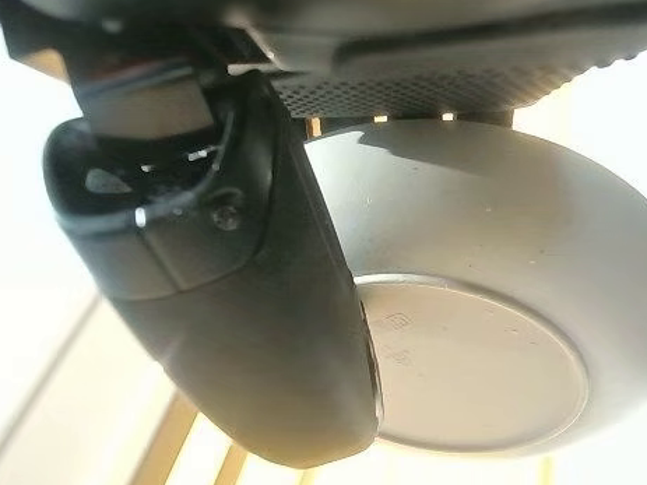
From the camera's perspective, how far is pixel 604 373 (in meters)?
0.124

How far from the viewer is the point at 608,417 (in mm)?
134

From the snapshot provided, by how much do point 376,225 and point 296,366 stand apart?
0.058 metres

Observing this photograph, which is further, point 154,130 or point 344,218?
point 344,218

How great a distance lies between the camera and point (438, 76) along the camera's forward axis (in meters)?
0.081

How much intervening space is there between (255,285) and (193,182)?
0.017 m

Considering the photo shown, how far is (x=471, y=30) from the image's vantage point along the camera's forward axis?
58 mm

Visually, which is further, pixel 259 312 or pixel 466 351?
pixel 466 351

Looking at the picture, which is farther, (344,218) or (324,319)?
(344,218)

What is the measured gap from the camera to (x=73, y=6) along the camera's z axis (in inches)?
2.03

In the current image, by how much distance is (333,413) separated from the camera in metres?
0.082

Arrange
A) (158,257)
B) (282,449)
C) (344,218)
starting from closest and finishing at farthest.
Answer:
(158,257) < (282,449) < (344,218)

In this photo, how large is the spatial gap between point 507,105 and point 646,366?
0.097m

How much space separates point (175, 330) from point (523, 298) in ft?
0.305

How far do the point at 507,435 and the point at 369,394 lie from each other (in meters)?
0.096

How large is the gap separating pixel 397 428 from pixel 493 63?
0.140 metres

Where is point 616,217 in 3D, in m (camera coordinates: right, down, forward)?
(0.087, -0.008, 0.118)

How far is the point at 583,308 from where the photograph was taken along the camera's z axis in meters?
0.116

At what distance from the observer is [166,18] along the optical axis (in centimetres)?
5.2

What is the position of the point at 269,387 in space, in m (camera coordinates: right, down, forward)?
(-0.010, 0.026, 0.075)

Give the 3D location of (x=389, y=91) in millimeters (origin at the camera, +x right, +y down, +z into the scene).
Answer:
(16, -35, 100)

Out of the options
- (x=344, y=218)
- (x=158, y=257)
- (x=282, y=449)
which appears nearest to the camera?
(x=158, y=257)

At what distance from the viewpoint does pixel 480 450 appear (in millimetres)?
159
